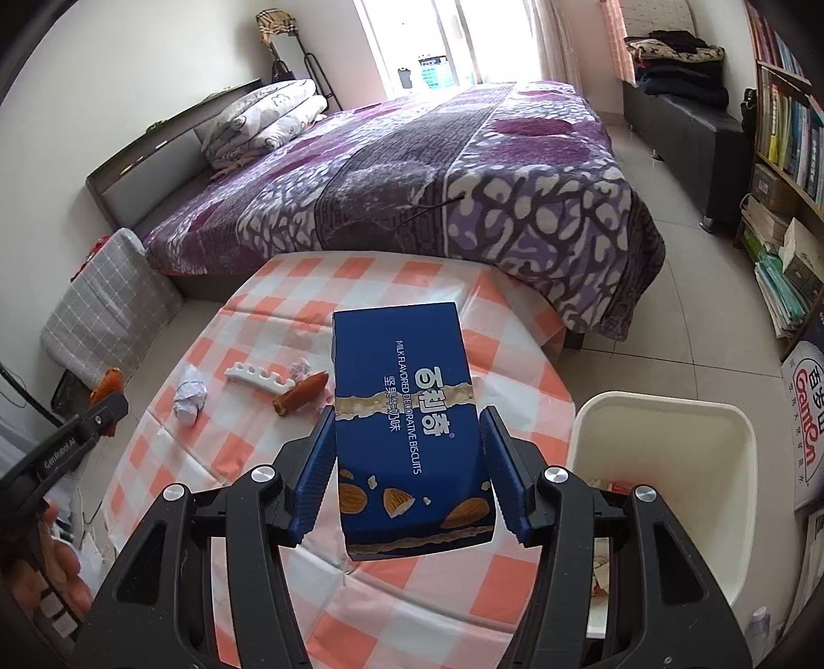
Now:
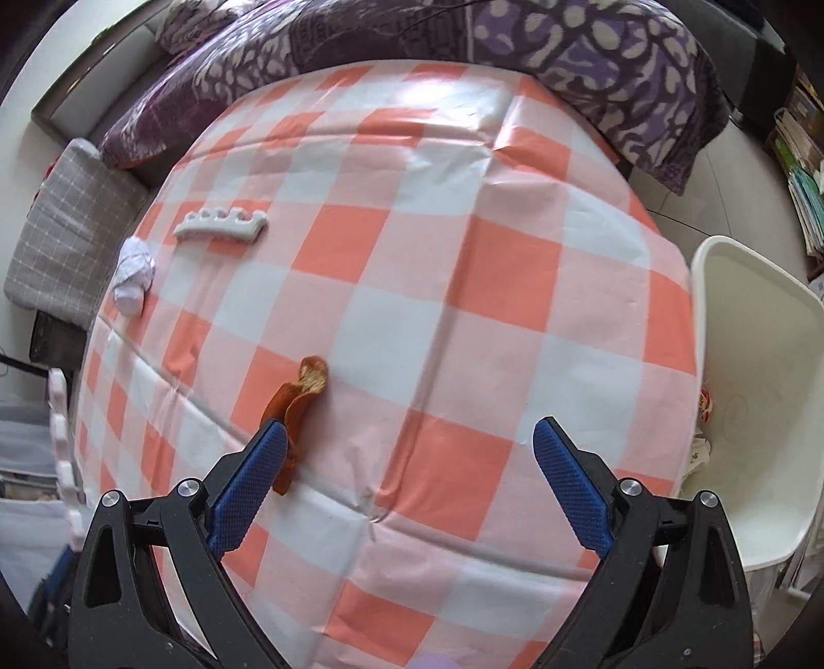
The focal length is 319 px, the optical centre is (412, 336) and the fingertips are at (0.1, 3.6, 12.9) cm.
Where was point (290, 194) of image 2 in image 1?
[311, 370]
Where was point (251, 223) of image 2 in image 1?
[285, 387]
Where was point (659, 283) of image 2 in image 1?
[539, 440]
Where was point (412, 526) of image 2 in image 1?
[368, 578]
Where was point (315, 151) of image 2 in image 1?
[329, 340]
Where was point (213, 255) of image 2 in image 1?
[257, 400]
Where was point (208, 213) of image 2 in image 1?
[253, 369]
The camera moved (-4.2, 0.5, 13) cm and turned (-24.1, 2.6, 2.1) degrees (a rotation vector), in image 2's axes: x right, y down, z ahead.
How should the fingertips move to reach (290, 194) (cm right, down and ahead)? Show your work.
Match in image 1: (311, 370)
Lens distortion: too large to triangulate
Depth ≈ 22.5 cm
Right of the camera ≈ -9.8 cm
Down from the camera ≈ -11.4 cm
Offset = (right, down, depth) - fingertips = (-9.8, -11.4, 22.5) - (0.1, 3.6, 12.9) = (-9.9, -15.0, 9.6) cm
Would the fingertips close on that exact spot? no
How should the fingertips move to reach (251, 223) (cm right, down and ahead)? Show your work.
Match in image 1: (285, 387)
Lens distortion: too large to triangulate
Depth ≈ 21.5 cm
Right of the camera ≈ -12.6 cm
Down from the camera ≈ -8.8 cm
Offset = (right, down, depth) - fingertips = (-12.6, -8.8, 21.5) - (0.1, 3.6, 12.9) = (-12.7, -12.4, 8.6) cm
Would the fingertips close on that exact spot? no
